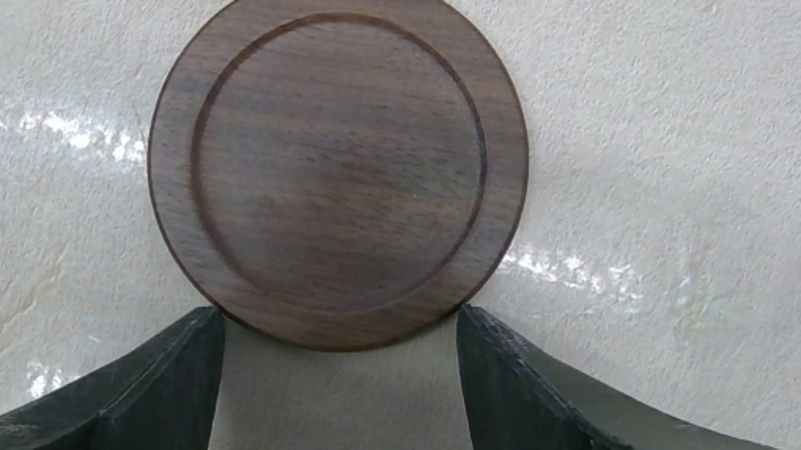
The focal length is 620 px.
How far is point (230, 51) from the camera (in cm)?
14.6
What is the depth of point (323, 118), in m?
0.15
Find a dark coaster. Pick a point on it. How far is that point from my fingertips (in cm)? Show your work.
Where the fingertips would meet: at (338, 321), depth ≈ 14.9 cm
Dark coaster: at (340, 139), depth ≈ 14.6 cm
Forward = object depth − fingertip depth = 14.6 − 14.9 = -0.3 cm
Right of the fingertips ≈ 0.0 cm
Down from the fingertips ≈ -4.3 cm
Straight-line distance = √(forward² + right² + down²) = √((-0.3)² + 0.0² + (-4.3)²) = 4.3 cm
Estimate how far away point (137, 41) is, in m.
0.15
